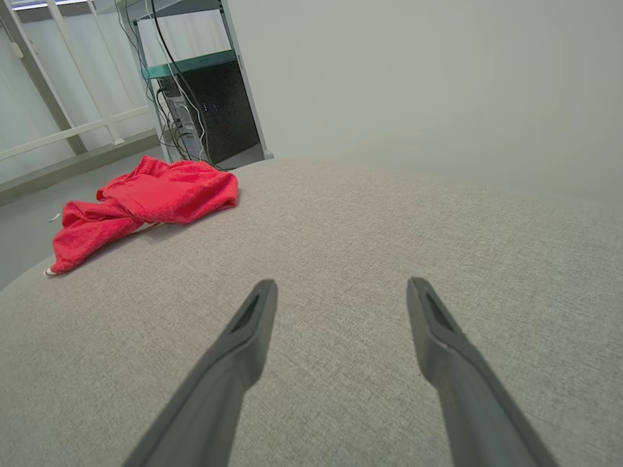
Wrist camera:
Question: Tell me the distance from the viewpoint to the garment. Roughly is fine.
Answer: 35 cm

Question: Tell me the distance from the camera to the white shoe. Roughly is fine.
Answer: This image doesn't seem to have a white shoe in it.

